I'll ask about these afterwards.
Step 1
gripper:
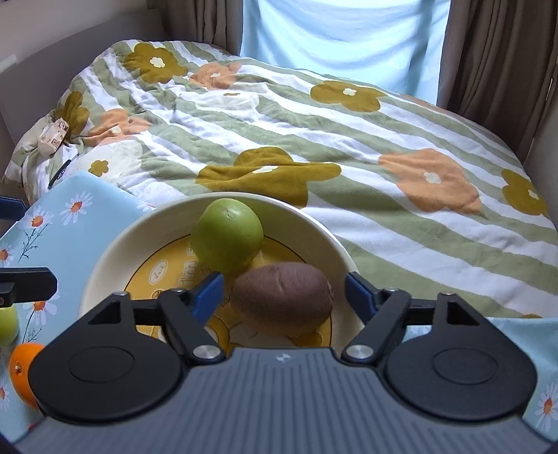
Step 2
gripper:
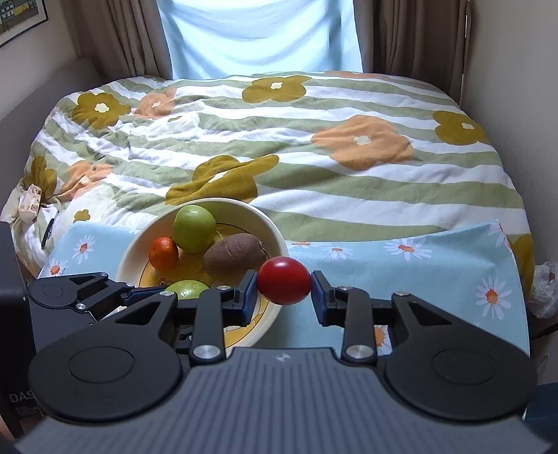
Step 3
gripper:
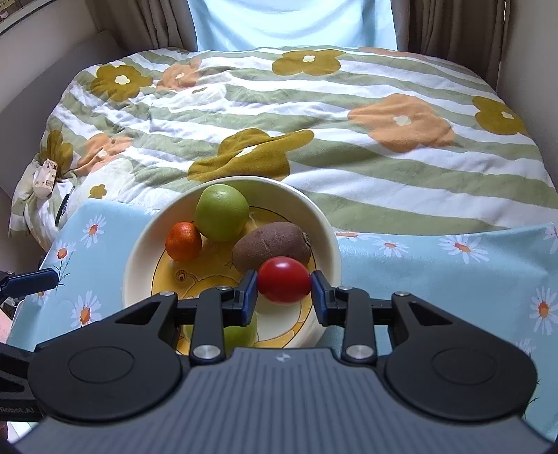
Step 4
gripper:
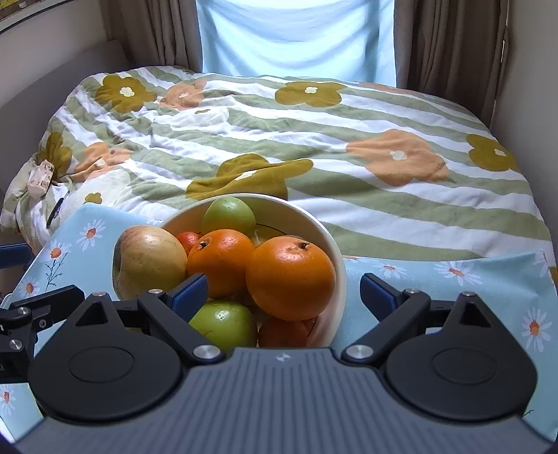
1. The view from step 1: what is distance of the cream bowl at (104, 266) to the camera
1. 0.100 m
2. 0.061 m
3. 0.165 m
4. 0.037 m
3
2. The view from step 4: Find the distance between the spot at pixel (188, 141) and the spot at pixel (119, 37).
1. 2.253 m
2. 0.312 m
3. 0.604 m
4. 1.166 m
4
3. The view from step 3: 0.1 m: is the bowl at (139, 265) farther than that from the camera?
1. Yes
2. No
1
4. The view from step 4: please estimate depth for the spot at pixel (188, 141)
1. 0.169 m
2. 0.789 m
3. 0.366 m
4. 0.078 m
2
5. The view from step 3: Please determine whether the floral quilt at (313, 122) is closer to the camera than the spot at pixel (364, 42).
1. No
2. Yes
2
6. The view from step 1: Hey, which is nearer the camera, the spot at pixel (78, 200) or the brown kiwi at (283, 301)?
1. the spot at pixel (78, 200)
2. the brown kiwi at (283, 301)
2
